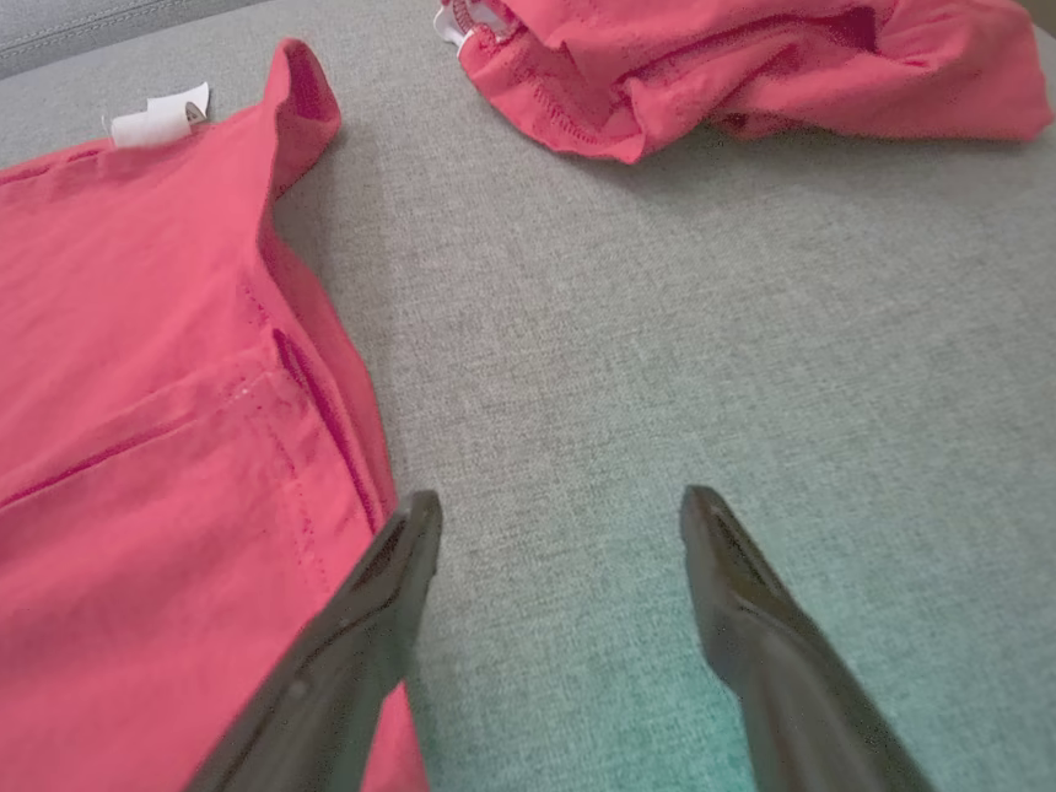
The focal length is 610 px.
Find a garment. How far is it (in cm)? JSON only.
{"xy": [613, 58], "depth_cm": 17.0}
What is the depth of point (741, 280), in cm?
16.7
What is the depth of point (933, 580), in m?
0.130
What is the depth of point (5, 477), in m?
0.135
